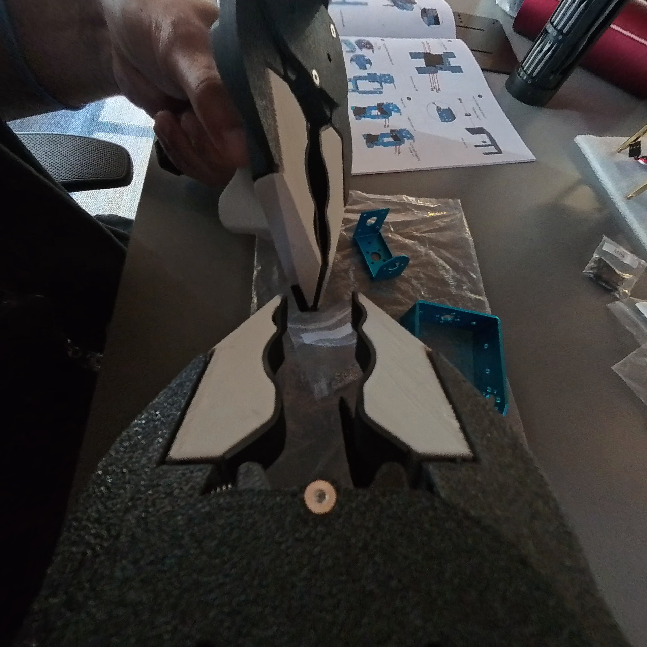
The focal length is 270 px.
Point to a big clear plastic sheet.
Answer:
[420,245]

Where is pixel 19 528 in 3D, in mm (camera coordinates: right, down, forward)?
(-143, 97, 128)

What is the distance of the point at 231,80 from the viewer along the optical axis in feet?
0.341

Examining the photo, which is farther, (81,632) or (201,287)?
(201,287)

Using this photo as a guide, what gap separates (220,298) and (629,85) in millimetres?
565

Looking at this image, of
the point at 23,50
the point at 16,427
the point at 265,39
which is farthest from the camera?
the point at 23,50

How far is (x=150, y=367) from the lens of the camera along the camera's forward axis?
0.161 metres

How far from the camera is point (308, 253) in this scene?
132 millimetres

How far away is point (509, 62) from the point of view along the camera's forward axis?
34.5 cm

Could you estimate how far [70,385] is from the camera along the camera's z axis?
0.517 feet

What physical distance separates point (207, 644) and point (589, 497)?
0.225m

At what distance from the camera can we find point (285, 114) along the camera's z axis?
0.117 metres

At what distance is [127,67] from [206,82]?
0.081m

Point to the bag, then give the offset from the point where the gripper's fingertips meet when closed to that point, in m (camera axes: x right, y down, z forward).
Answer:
[320, 331], offset (-0.001, 0.020, 0.030)

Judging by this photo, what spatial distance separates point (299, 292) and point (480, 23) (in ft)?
1.689

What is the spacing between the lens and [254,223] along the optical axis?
14.0cm

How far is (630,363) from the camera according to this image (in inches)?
7.85

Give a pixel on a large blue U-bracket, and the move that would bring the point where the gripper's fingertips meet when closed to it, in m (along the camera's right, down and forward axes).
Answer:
(465, 346), offset (0.101, 0.032, 0.039)

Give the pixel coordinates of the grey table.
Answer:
(560, 210)

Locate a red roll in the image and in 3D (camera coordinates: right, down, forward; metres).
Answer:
(612,42), at (0.349, -0.340, 0.328)

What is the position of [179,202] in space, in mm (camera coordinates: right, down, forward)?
(-110, -93, 207)

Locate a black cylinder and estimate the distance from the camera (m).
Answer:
[553, 52], 0.278 m

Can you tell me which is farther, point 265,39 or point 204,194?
point 204,194
